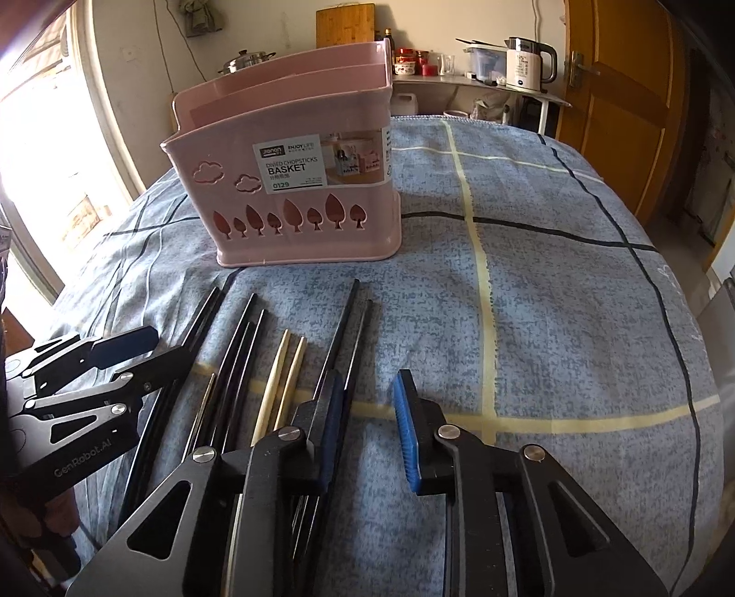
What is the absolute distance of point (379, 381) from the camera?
132mm

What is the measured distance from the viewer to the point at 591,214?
201 mm

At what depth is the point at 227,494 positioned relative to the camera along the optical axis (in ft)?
0.20

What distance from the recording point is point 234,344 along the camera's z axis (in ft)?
0.50

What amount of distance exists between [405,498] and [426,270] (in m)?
0.13

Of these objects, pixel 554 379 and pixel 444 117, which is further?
pixel 444 117

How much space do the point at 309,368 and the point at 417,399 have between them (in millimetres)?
64

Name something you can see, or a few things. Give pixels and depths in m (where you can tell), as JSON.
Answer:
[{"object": "cutting board", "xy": [345, 23]}, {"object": "kettle", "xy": [528, 64]}, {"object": "pink divided chopstick basket", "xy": [294, 183], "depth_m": 0.150}, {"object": "wooden door", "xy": [619, 92]}, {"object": "cloth-covered table", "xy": [551, 275], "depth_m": 0.158}]

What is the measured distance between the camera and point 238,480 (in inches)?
2.48

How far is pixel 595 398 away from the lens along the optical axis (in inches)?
4.15

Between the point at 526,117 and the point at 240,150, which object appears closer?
the point at 240,150

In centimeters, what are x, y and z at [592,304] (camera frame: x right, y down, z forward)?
(14.7, -0.3, 14.0)

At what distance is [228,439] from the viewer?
0.385 ft

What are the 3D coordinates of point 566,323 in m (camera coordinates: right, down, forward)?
(0.117, 0.009, 0.134)

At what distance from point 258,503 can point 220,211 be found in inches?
7.06

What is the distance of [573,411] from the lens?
0.343 ft

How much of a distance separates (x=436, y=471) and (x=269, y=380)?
0.10 metres
